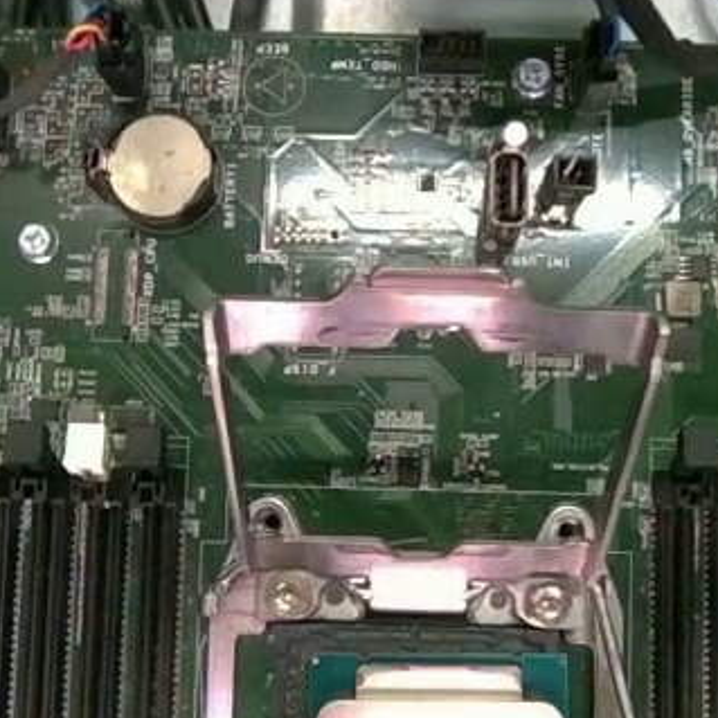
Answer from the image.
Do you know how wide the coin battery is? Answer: approximately 0.9 inches
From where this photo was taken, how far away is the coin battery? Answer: approximately 6.6 inches
